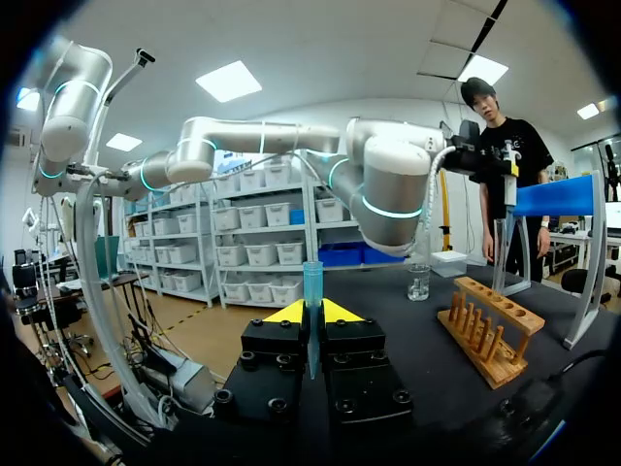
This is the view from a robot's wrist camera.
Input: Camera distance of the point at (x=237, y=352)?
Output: 1.31 m
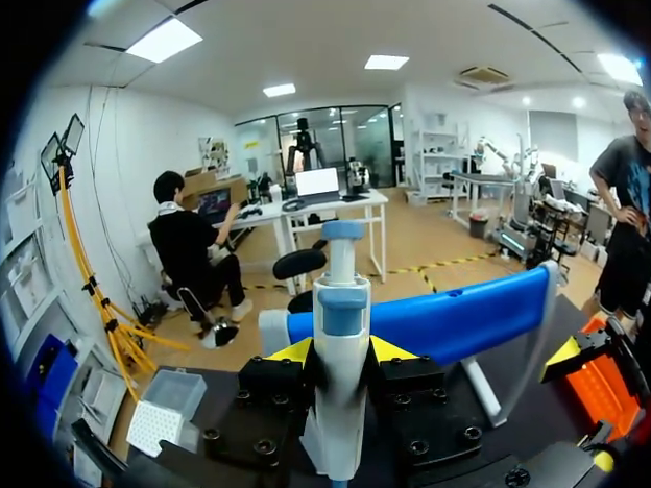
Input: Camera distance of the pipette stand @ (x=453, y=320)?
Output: 0.15 m
